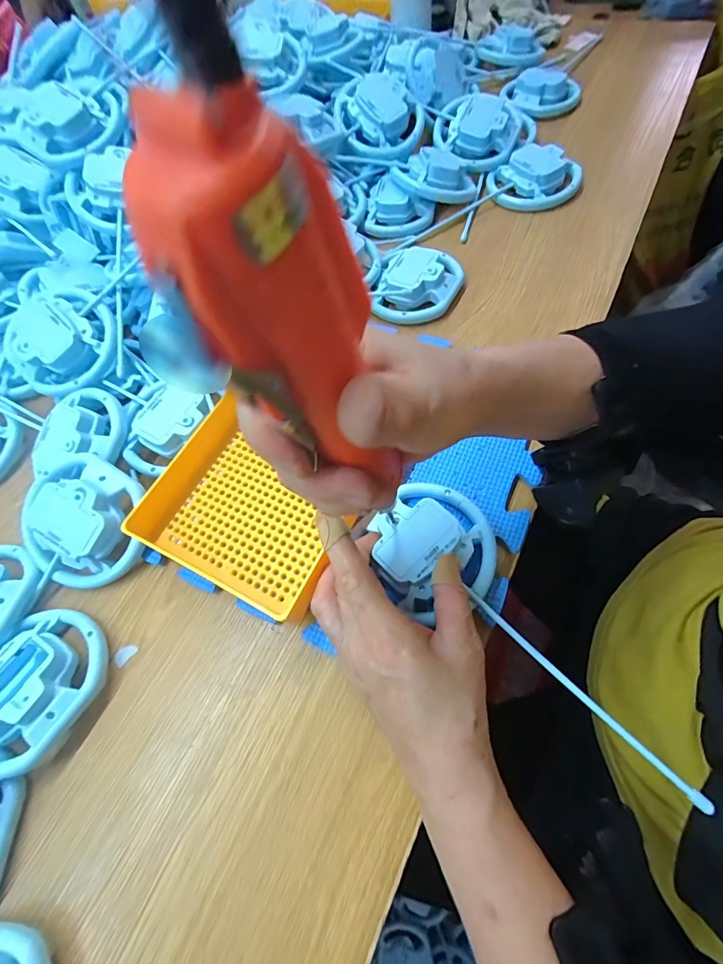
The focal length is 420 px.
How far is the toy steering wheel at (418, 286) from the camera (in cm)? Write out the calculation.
Endpoints: (376, 286), (463, 286)
True size ≈ 8.8 cm
Size in pixels = 463 - 376 = 87 px
Distance = focal length × true size / size in pixels = 420 × 8.8 / 87 = 42.5 cm
